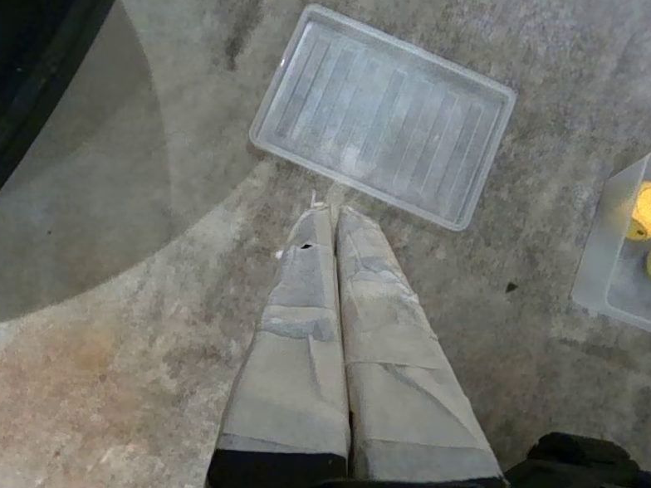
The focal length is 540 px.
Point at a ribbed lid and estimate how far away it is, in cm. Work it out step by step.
Location: (384, 115)
Edge pixels: (275, 70), (492, 163)
Size in pixels = sqrt((492 - 275)**2 + (163 - 70)**2) = 236 px
Actual size ~ 27.9 cm
Distance from the camera = focal length * actual size / size in pixels = 540 * 27.9 / 236 = 63.8 cm
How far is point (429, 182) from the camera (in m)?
0.629
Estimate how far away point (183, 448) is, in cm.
58.3
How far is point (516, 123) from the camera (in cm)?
64.3
